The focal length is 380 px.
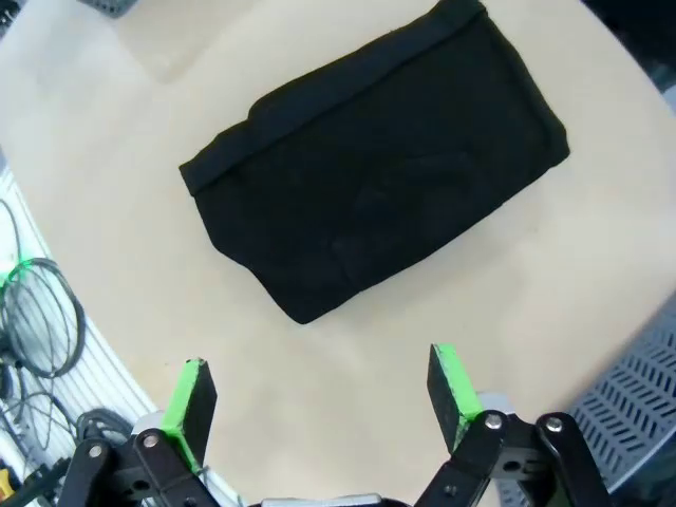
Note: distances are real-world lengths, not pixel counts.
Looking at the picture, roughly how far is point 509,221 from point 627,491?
10.55 inches

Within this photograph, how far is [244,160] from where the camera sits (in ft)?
0.871

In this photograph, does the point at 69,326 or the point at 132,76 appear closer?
the point at 132,76

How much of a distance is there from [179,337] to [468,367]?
26.6 centimetres

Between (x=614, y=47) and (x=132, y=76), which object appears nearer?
(x=614, y=47)

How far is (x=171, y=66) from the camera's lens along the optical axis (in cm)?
32.1

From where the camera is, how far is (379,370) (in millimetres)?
315

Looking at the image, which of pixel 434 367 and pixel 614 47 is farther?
pixel 614 47

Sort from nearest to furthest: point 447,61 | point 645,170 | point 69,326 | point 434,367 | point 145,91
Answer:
point 434,367, point 447,61, point 645,170, point 145,91, point 69,326

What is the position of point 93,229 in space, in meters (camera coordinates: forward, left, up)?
(0.351, 0.259, 0.035)

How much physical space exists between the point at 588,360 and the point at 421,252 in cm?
19.0

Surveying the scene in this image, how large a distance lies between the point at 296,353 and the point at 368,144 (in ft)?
0.600

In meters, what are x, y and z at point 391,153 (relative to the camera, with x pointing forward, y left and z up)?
(0.258, -0.037, 0.076)

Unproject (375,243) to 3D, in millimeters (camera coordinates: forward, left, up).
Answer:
(269, -27, 14)

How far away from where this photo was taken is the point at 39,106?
0.356 metres

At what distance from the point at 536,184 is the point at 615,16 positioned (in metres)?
0.331

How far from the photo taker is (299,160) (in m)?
0.265

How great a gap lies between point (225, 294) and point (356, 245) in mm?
134

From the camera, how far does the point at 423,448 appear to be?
0.316 m

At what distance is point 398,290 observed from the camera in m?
0.307

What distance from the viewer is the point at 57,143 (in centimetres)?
35.3

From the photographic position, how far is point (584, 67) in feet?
0.857

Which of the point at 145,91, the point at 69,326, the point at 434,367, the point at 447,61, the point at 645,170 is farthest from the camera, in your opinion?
the point at 69,326
